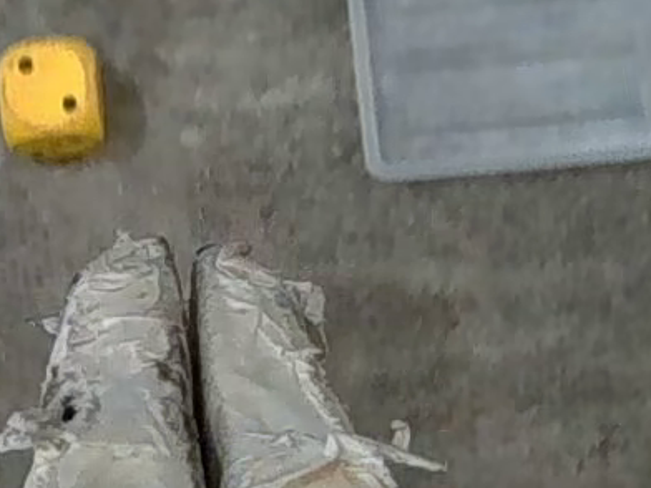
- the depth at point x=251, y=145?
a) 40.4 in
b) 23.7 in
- b
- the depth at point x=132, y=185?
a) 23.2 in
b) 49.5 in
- a
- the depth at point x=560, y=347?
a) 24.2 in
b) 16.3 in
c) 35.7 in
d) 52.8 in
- a
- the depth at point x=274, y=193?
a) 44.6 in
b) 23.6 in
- b
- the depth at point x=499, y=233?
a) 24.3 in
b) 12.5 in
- a
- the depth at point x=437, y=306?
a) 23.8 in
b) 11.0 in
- a
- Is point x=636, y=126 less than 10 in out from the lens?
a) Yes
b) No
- b
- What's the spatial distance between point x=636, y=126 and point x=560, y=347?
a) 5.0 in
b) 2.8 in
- a
